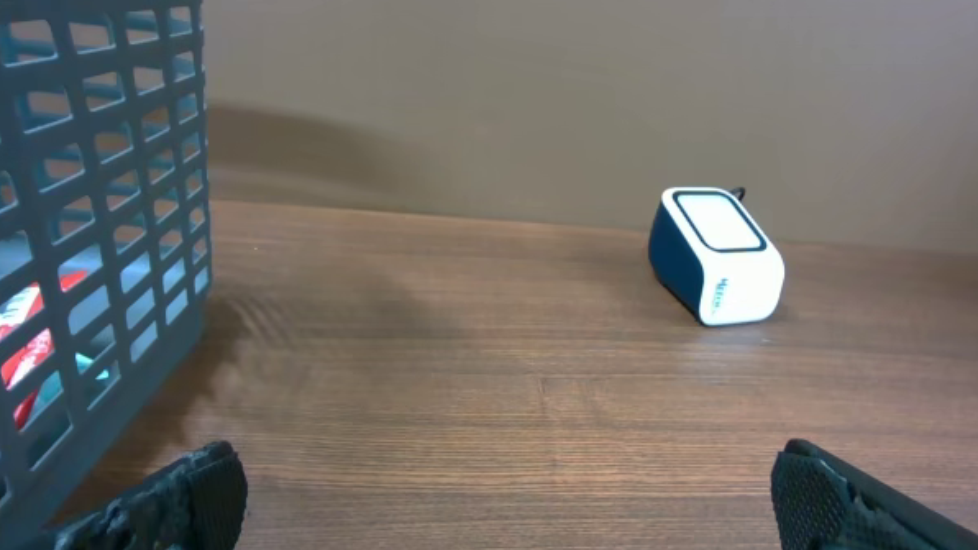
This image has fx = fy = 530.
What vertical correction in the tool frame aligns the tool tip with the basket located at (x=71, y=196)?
up 1.2 cm
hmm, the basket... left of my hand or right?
left
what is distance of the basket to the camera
20.5 cm
